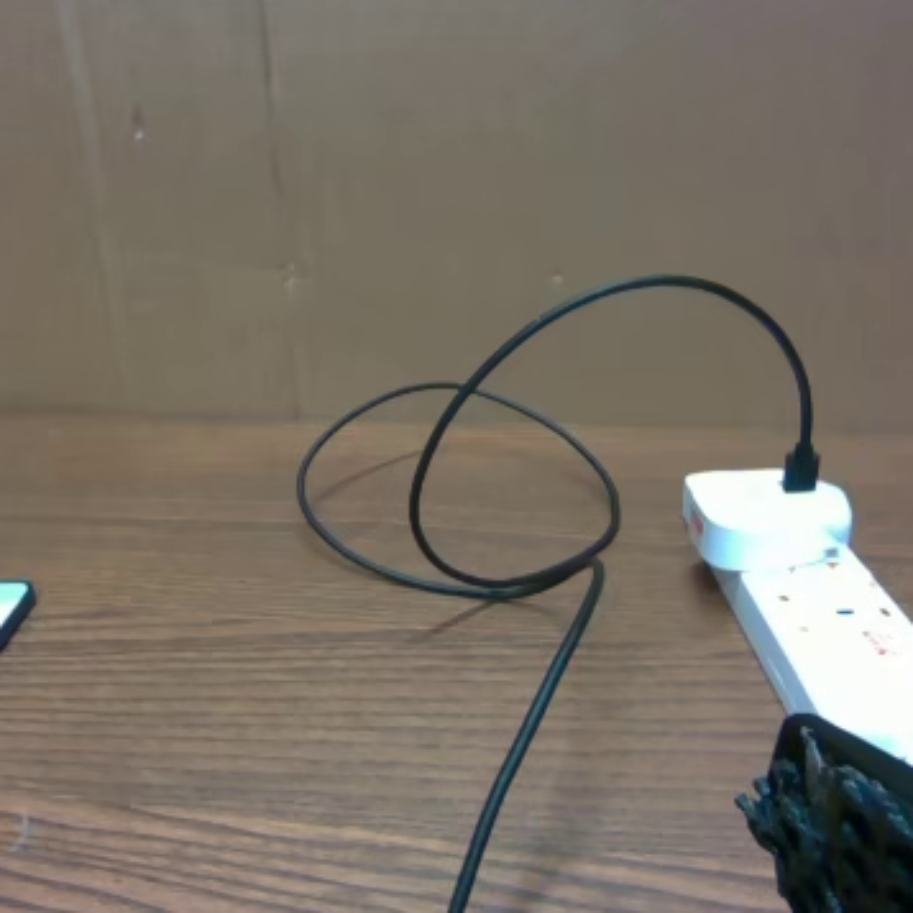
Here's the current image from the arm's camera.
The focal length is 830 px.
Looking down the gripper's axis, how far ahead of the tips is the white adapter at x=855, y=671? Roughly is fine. 19 centimetres
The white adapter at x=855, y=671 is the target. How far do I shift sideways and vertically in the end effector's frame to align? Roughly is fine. Right: 19 centimetres and down: 15 centimetres
